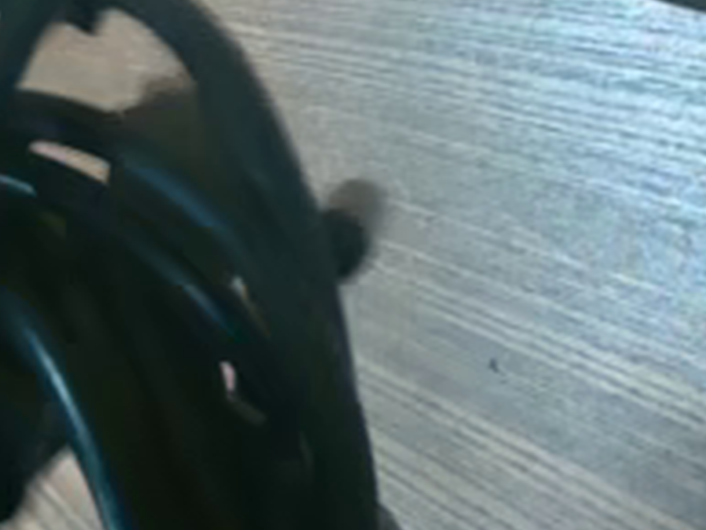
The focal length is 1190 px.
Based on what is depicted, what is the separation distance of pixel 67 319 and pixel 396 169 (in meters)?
0.164

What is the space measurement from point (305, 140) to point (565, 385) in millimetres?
91

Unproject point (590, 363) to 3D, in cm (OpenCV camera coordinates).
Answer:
(4.0, 1.6, 21.0)

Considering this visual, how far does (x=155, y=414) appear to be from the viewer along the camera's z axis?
0.293 ft

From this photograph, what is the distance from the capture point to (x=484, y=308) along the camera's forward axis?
229mm

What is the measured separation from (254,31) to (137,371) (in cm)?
21.5

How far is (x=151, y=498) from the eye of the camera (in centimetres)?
8.5

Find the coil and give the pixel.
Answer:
[45,254]

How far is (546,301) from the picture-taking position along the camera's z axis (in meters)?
0.218

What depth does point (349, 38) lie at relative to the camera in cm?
26.7

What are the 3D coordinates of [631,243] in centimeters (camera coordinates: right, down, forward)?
(4.7, -0.4, 20.7)

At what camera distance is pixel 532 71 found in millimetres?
227

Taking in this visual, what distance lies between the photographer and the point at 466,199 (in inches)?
9.28

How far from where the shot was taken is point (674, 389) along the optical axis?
19.7 centimetres

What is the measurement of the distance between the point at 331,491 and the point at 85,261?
0.086ft
